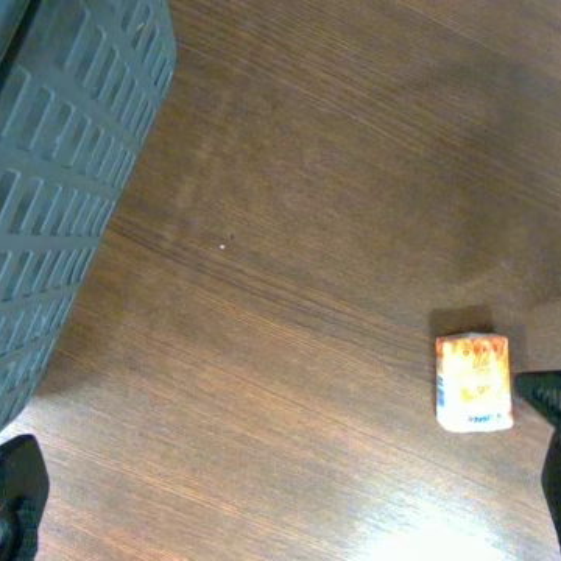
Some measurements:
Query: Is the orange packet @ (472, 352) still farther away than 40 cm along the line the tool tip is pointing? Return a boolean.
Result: False
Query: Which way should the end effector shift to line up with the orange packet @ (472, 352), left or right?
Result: Right
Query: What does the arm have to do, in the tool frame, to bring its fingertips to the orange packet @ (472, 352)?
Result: 13.9 cm right; 15.7 cm down; 26.9 cm forward
